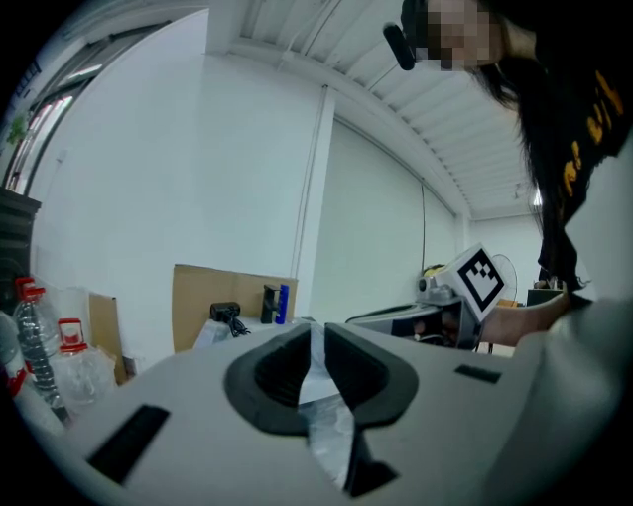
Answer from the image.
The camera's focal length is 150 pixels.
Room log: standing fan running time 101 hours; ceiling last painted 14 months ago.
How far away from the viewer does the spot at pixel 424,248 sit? 181.5 cm
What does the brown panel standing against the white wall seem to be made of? Cardboard
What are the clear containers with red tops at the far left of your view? Plastic bottles
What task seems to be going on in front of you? A person seems to be handling a device with a black-and-white marker on it near a gripper, though the exact task isn't clear.
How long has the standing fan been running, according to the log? 101 hours
